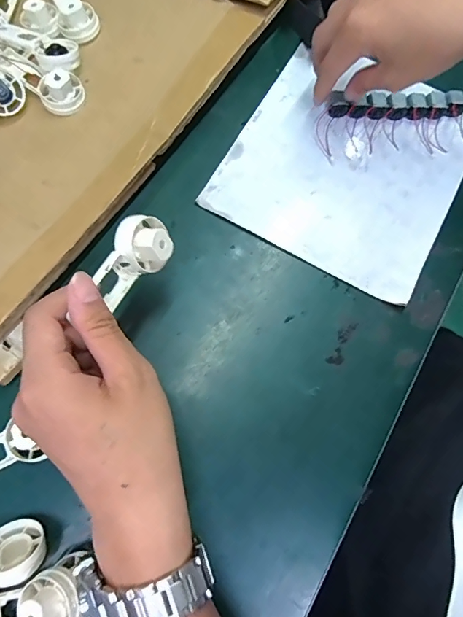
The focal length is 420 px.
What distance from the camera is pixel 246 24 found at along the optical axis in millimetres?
409

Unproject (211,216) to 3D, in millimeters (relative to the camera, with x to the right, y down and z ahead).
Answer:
(-18, -85, 384)

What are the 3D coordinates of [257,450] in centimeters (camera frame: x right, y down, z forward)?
(2.0, 11.2, 33.5)

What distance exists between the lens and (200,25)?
414 mm

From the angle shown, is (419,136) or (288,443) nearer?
(288,443)

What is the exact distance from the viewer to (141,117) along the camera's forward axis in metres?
0.384

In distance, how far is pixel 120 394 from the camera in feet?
0.731

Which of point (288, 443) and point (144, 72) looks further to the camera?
point (144, 72)

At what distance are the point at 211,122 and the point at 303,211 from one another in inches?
5.12

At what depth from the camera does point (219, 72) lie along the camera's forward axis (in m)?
0.395

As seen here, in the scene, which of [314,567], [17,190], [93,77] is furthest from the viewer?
[93,77]

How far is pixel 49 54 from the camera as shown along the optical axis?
378 millimetres

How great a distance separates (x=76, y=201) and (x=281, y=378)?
0.230 m

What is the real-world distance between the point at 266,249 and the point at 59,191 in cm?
18.8

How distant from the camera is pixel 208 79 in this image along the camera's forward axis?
1.293ft

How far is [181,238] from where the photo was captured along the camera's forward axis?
375 millimetres

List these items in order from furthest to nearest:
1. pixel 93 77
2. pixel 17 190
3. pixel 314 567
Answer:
pixel 93 77 > pixel 17 190 > pixel 314 567

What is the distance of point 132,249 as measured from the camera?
0.277m

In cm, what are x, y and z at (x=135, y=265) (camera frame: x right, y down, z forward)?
(-6.5, -2.9, 28.2)

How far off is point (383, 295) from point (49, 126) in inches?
13.35

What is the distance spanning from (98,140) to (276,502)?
34.2 cm

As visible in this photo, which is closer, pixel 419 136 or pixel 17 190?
pixel 17 190

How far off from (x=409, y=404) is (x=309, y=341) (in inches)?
5.41
